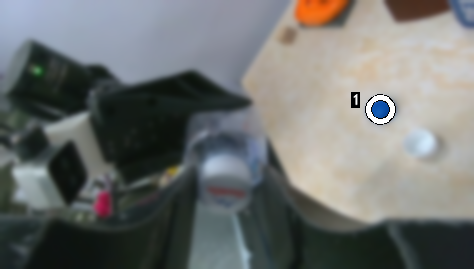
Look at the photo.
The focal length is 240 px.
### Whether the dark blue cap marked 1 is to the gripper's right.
yes

